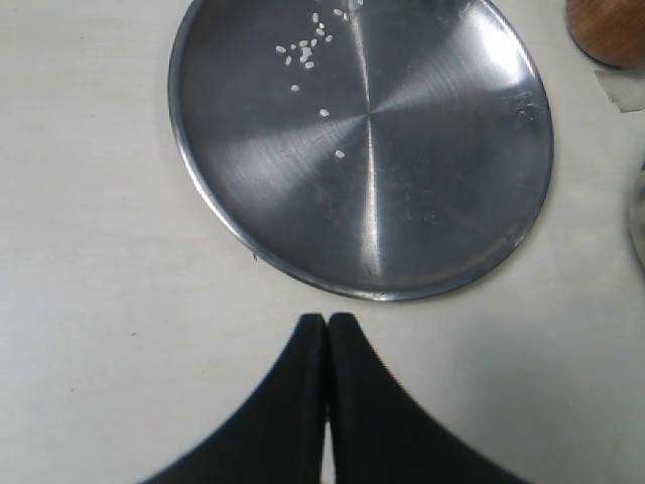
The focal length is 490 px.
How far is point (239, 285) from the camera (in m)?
0.223
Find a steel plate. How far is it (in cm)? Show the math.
Pixel: (397, 196)
Endpoints: (180, 150), (552, 150)
Span in pixels = 552 - 180 = 372 px
True span ≈ 19.6 cm
Distance from the camera = focal length × true span / span in pixels = 490 × 19.6 / 372 = 25.8 cm
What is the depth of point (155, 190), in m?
0.226
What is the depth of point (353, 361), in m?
0.092
